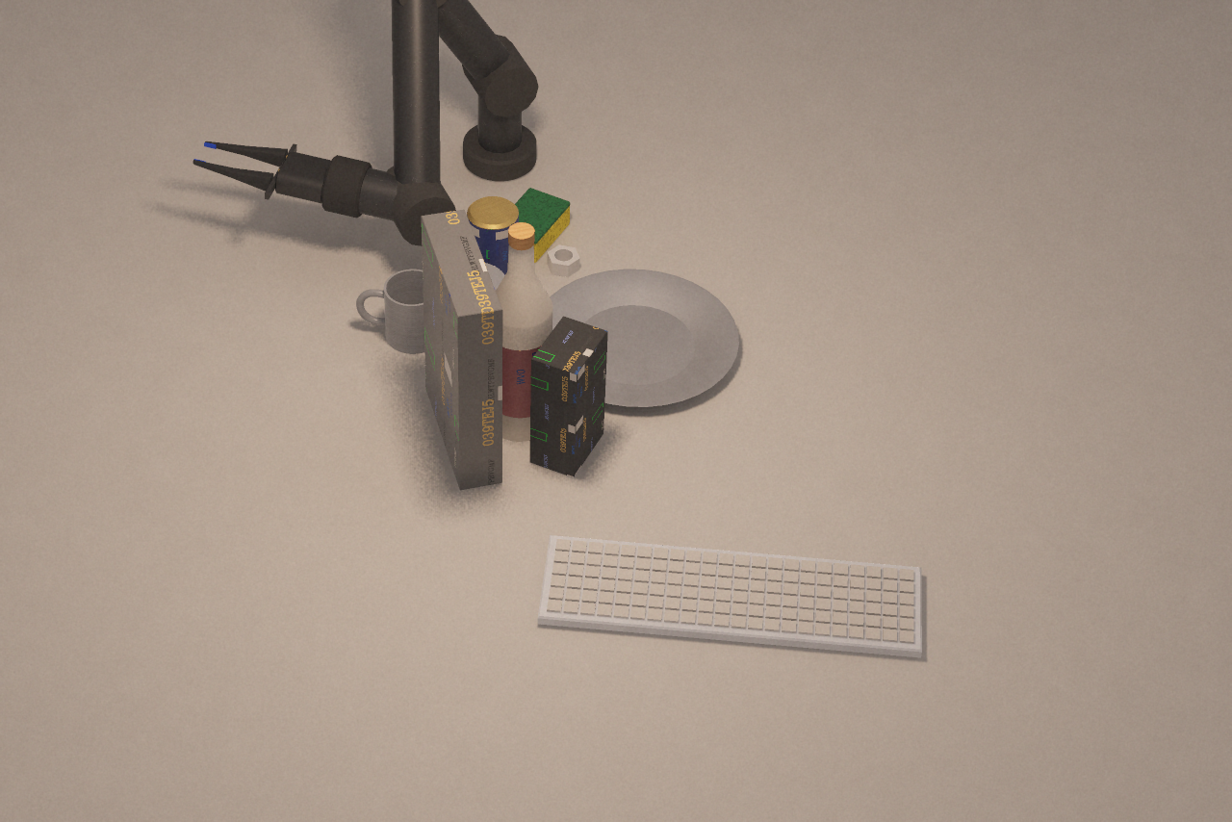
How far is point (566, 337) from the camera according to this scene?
9.288ft

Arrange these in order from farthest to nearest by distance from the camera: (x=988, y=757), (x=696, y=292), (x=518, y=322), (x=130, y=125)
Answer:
1. (x=130, y=125)
2. (x=696, y=292)
3. (x=518, y=322)
4. (x=988, y=757)

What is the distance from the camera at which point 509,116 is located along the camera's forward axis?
128.56 inches

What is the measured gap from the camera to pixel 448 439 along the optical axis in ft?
9.52

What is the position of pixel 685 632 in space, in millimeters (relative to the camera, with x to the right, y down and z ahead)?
(79, 250, 2717)

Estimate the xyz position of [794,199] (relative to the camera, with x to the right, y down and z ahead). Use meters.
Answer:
(0.245, -0.290, 3.308)

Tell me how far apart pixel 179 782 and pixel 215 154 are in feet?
3.57

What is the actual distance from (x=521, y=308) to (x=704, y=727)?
0.54 meters

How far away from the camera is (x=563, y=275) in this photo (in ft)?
10.40

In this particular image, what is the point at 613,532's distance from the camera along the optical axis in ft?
9.31

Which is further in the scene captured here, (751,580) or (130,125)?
(130,125)

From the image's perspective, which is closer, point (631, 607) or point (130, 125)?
point (631, 607)

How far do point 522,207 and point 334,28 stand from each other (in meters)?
0.54

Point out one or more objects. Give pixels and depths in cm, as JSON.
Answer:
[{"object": "box", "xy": [568, 396], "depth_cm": 281.4}, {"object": "mug", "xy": [399, 311], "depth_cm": 300.7}]

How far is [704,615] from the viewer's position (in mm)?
2727

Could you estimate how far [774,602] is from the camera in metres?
2.75

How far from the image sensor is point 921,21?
142.96 inches

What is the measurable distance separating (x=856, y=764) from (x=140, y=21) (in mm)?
1662
